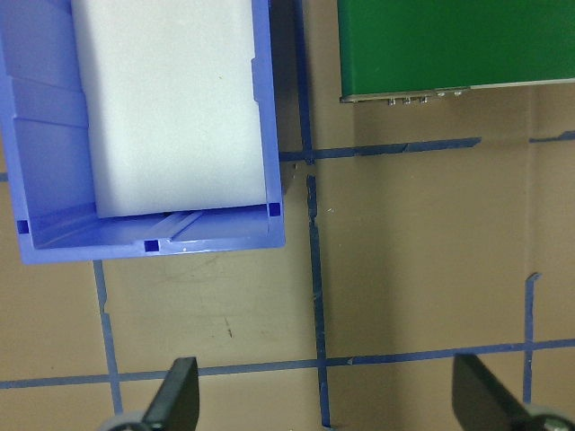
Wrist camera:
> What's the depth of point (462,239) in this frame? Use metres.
0.460
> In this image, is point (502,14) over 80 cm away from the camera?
No
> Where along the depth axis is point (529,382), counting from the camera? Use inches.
19.2
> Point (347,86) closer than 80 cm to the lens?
Yes
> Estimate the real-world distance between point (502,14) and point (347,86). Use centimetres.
14.5
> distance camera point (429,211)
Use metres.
0.455
